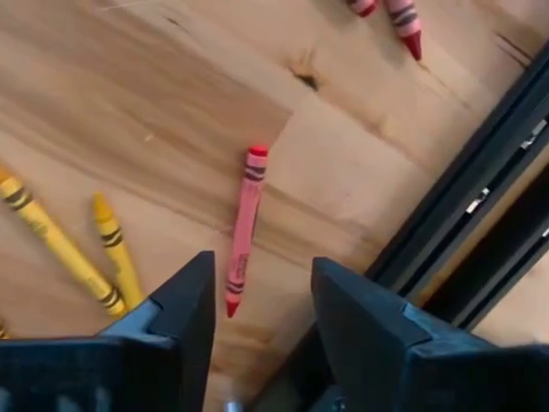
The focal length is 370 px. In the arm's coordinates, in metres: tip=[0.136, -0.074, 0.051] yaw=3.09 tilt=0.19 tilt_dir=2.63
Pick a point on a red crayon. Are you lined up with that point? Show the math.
Red crayon: pixel (245, 227)
Where the gripper would land: (239, 188)
Offset right in the picture: about 0.003 m
Offset up in the picture: about -0.020 m
Picture right, in the arm's axes = (cos(yaw), sin(yaw)) = (cos(3.09), sin(3.09)) = (-0.999, 0.052)
Picture up, in the arm's axes = (-sin(yaw), cos(yaw)) = (-0.052, -0.999)
Move = offset right * picture right + offset up * picture up = 0.003 * (-0.999, 0.052) + (-0.020) * (-0.052, -0.999) = (-0.002, 0.020) m
Target = tip + move = (0.136, -0.074) + (-0.002, 0.020) = (0.134, -0.054) m
Length of the move = sqrt((-0.002)^2 + 0.020^2) = 0.02010 m
Lined up (within 0.02 m)? 0.02010 >= 0.02, so no
